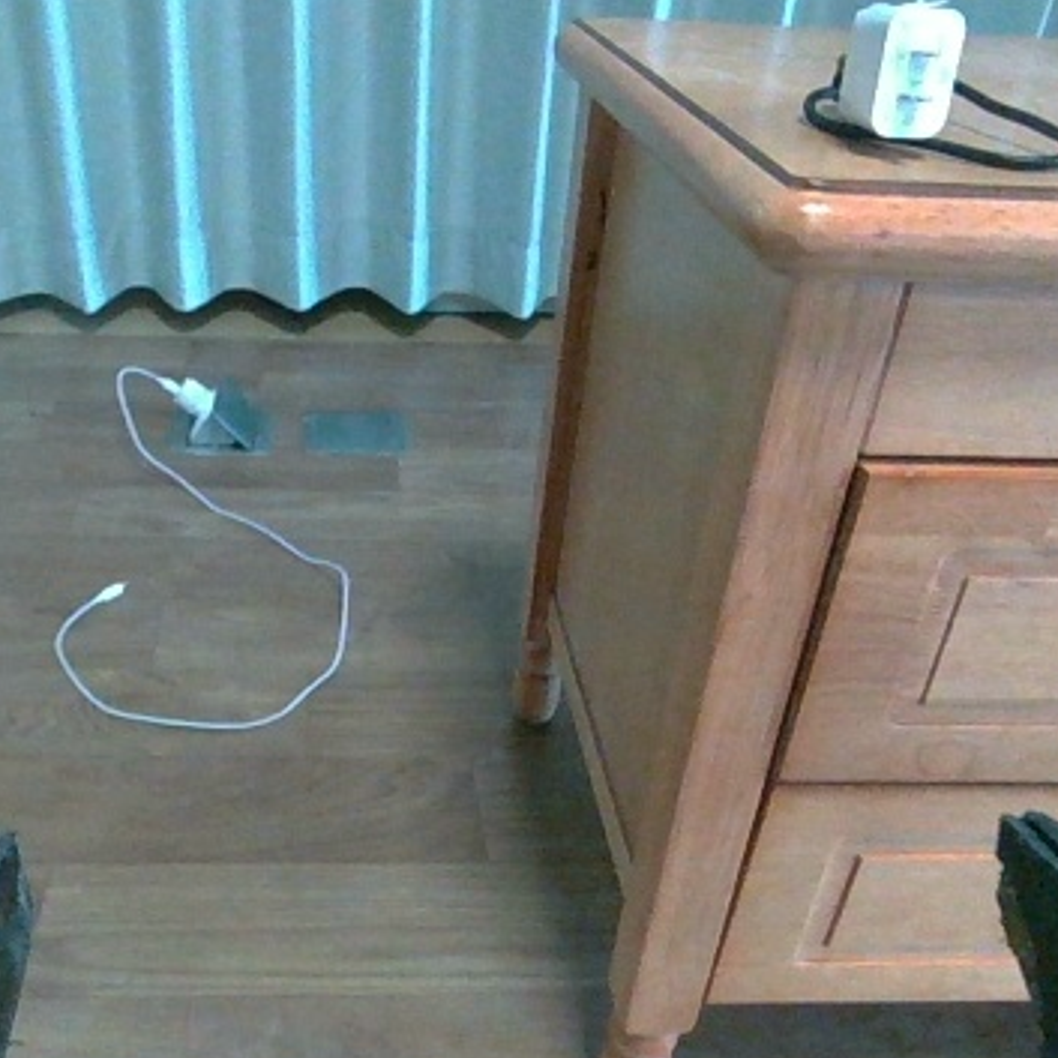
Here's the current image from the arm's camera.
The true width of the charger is 1.4 inches.
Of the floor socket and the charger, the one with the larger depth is the floor socket.
